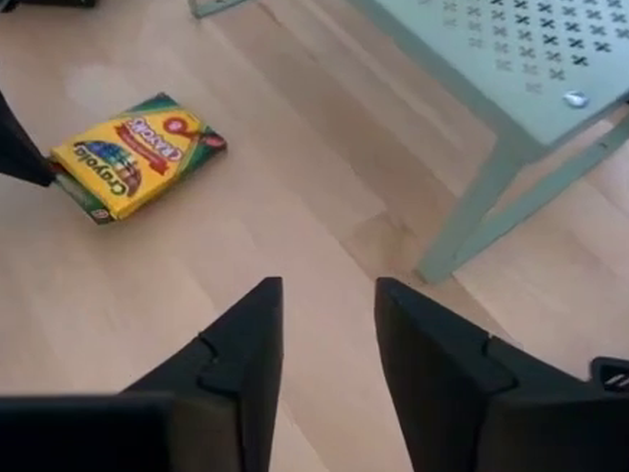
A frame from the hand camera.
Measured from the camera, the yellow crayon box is 326 mm away.
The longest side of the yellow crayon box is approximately 106 mm.
